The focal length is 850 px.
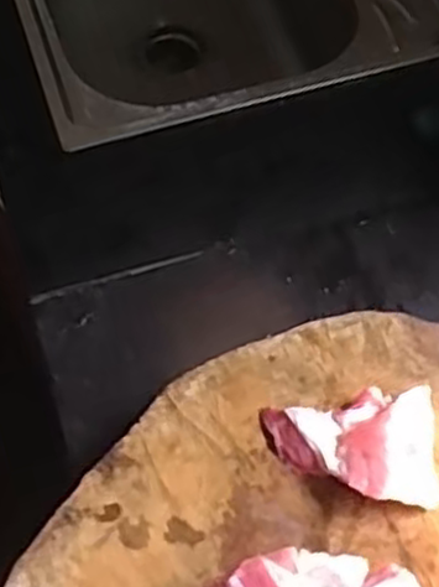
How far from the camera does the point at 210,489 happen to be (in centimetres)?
52.9

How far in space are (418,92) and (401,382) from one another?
324 millimetres

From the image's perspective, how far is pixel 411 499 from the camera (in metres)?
0.504

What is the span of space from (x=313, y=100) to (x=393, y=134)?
8.0cm

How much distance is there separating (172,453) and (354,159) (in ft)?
1.126

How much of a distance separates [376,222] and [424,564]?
0.975 feet

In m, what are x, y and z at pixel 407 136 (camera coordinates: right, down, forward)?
(0.170, -0.142, 0.752)

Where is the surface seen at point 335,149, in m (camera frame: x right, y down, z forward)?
(0.107, -0.133, 0.767)

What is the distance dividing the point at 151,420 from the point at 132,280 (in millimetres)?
151

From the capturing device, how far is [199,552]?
51.2 cm

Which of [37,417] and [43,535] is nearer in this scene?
[43,535]

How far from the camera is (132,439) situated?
0.539m

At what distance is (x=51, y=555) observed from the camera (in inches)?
19.96

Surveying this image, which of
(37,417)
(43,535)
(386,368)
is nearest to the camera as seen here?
(43,535)

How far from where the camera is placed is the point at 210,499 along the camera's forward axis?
1.728 feet

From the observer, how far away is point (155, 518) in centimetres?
52.0

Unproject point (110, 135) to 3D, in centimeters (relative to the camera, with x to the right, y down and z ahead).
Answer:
(-9.3, -13.6, 71.8)

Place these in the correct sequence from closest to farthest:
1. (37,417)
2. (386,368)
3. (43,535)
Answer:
(43,535)
(386,368)
(37,417)

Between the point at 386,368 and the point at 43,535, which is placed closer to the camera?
the point at 43,535

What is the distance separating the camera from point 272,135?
2.529 ft

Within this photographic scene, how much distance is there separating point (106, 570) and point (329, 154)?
418 millimetres

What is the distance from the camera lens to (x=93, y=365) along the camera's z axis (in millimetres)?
646
